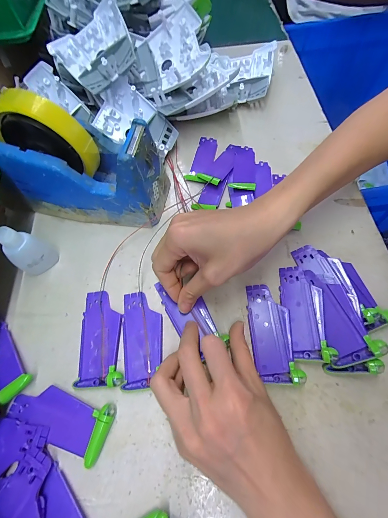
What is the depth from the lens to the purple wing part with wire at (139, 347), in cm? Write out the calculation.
Opposite edges: (142, 292), (141, 389)
Physical size across the line of sight ≈ 9.3 cm
Apparent size = sqrt((142 - 141)^2 + (389 - 292)^2) = 97 px
Focal length ≈ 250 px
Distance = focal length * physical size / apparent size = 250 * 9.3 / 97 = 24.0 cm
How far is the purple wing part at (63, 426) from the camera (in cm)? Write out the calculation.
Opposite edges: (15, 397), (100, 453)
Physical size across the line of sight ≈ 8.6 cm
Apparent size = sqrt((100 - 15)^2 + (453 - 397)^2) = 102 px
Distance = focal length * physical size / apparent size = 250 * 8.6 / 102 = 21.1 cm
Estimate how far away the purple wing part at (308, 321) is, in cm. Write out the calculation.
Opposite edges: (293, 266), (317, 360)
Physical size across the line of sight ≈ 9.2 cm
Apparent size = sqrt((317 - 293)^2 + (360 - 266)^2) = 97 px
Distance = focal length * physical size / apparent size = 250 * 9.2 / 97 = 23.7 cm
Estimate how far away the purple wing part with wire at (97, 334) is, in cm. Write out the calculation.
Opposite edges: (105, 291), (91, 387)
Physical size across the line of sight ≈ 9.3 cm
Apparent size = sqrt((105 - 91)^2 + (387 - 291)^2) = 97 px
Distance = focal length * physical size / apparent size = 250 * 9.3 / 97 = 24.0 cm
